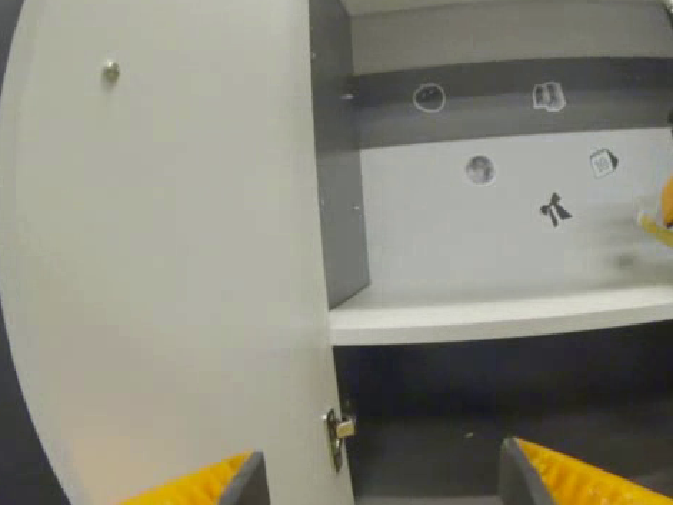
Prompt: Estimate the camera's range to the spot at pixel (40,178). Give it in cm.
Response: 12.1

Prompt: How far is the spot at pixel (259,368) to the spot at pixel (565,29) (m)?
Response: 0.645

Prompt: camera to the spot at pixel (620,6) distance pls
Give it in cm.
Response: 50.5

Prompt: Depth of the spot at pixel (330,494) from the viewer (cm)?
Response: 34.2

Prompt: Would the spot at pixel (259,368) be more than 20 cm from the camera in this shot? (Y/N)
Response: Y

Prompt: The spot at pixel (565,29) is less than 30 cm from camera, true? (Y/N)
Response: N

